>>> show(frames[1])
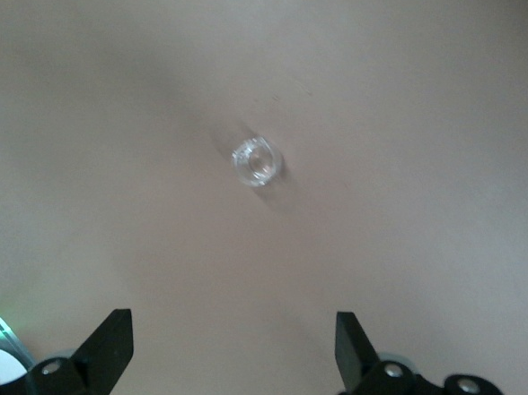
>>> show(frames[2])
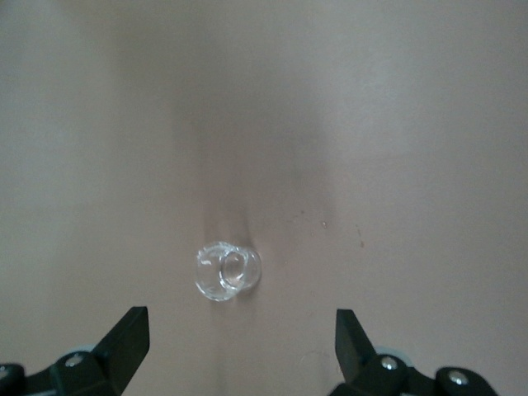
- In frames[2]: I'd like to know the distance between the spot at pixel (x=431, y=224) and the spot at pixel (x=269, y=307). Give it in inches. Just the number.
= 6.6
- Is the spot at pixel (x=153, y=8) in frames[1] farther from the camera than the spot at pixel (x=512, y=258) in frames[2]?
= Yes
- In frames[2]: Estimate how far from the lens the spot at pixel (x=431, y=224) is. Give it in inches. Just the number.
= 11.2
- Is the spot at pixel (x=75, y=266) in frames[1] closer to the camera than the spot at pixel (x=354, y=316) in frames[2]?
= No
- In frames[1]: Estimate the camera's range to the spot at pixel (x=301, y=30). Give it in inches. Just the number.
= 15.3
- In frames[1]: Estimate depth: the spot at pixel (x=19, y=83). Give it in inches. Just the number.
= 18.8
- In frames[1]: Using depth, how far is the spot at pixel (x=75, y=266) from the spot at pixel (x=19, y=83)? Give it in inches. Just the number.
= 10.7
